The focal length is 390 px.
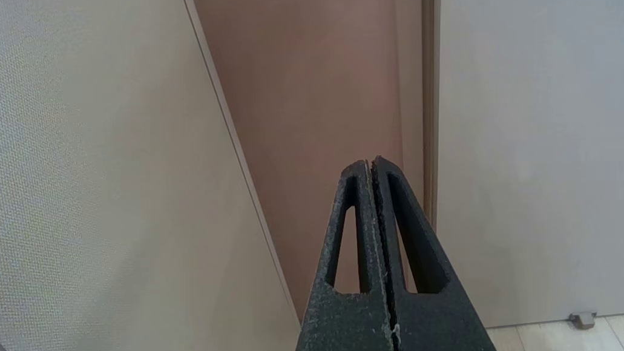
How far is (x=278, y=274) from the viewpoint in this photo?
633 millimetres

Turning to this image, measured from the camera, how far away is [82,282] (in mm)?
231

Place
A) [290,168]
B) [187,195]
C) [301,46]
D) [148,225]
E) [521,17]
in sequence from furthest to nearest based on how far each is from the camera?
[290,168] → [301,46] → [521,17] → [187,195] → [148,225]

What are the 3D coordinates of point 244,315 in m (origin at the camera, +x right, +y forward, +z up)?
(-0.080, 0.468, -0.167)

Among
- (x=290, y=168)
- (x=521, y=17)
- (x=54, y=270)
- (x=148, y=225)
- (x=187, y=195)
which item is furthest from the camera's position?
(x=290, y=168)

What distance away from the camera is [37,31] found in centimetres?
23.0

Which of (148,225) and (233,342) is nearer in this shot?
(148,225)

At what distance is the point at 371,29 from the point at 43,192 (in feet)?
1.470

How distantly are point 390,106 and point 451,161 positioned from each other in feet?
0.411

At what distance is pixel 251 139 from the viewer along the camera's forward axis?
0.664m

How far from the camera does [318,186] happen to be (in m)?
0.705

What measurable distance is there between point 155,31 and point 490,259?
65.6cm

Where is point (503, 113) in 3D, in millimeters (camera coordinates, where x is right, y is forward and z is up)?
(270, 545, 88)

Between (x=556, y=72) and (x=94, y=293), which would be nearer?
(x=94, y=293)

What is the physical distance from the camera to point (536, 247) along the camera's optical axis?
2.257 ft

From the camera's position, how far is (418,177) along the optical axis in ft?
2.115

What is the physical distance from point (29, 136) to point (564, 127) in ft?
2.014

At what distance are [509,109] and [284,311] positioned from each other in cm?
46.2

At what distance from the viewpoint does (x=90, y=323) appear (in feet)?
0.763

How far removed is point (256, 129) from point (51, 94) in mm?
425

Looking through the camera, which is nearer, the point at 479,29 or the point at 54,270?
the point at 54,270

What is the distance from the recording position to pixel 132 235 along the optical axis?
0.282 meters

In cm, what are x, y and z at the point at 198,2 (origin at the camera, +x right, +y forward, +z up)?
(-15.2, 54.9, 23.4)
